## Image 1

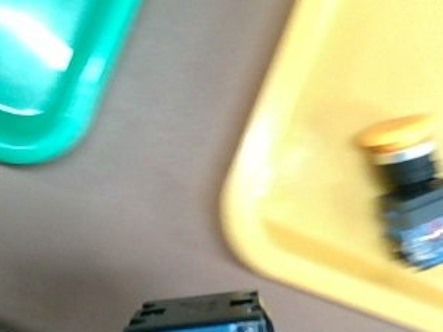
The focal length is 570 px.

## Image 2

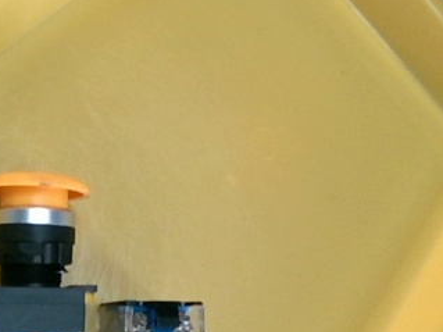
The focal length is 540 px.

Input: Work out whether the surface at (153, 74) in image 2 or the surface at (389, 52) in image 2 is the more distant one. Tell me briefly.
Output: The surface at (389, 52) in image 2.
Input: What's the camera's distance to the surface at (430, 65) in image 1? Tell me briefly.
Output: Close to 32.1 centimeters.
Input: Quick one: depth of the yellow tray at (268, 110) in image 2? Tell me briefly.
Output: It's 27.4 centimeters away.
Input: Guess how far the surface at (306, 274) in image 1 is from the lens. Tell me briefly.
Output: 28.2 centimeters, roughly.
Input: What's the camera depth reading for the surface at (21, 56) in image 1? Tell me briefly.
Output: Looks like 27.3 centimeters.
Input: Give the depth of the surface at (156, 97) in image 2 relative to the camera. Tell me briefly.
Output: The surface at (156, 97) in image 2 sits about 24.3 centimeters away.
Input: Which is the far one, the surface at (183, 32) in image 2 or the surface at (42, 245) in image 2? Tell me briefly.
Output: Farther: the surface at (183, 32) in image 2
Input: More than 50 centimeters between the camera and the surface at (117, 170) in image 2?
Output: no
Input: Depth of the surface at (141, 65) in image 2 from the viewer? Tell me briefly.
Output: Approximately 24.4 centimeters.
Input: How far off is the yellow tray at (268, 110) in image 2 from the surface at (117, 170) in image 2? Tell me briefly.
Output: The distance is about 8.8 centimeters.
